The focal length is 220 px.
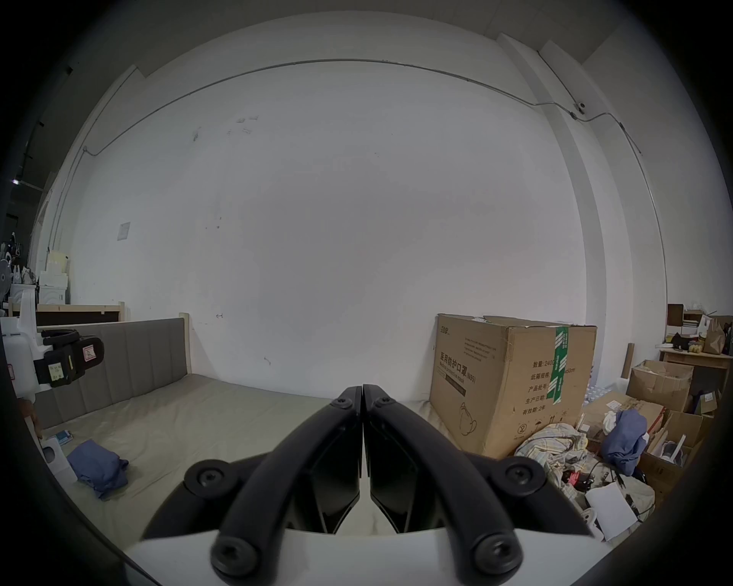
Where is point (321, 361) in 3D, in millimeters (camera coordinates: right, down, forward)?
(-245, 368, 1117)

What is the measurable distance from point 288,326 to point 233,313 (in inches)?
14.08

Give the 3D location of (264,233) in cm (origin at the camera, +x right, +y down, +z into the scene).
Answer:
(-58.6, -34.5, 113.1)

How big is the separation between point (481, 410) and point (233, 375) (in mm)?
1291

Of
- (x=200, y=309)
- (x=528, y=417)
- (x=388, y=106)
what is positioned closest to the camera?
(x=528, y=417)

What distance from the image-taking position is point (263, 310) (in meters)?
1.116

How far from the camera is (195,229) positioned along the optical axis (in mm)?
1115

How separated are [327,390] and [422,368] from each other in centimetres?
54.3

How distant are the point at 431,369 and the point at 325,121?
1729 millimetres

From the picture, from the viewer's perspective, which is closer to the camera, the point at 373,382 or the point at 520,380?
the point at 520,380

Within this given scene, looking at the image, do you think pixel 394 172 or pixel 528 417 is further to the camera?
pixel 394 172

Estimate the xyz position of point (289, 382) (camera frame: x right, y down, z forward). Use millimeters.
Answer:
(-435, 501, 1105)

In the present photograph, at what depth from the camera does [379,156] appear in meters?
1.165

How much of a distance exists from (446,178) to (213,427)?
1.745 meters

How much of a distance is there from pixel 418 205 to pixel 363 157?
46.0cm

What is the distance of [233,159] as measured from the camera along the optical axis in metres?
1.141

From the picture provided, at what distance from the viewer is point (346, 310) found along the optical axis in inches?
44.54

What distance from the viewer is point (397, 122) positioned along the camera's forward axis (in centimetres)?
117.6

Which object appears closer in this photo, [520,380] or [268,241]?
[520,380]

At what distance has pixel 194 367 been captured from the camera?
1081 millimetres

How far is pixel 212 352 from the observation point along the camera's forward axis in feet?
3.588

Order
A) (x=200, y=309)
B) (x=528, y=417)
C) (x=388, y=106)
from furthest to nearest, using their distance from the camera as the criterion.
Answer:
(x=388, y=106)
(x=200, y=309)
(x=528, y=417)

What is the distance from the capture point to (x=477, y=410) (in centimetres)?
62.5
